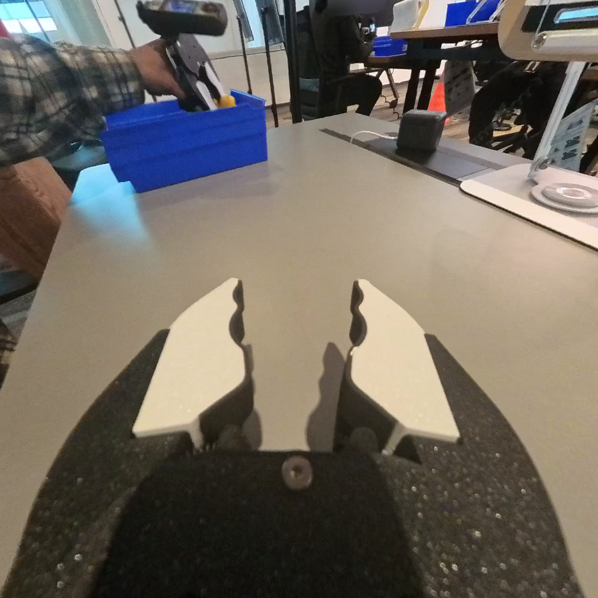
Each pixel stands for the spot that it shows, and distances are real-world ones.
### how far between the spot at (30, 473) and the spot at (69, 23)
Estimated: 5.047 m.

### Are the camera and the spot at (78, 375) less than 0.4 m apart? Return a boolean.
true

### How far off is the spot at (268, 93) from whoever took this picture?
It's 4.442 m away.

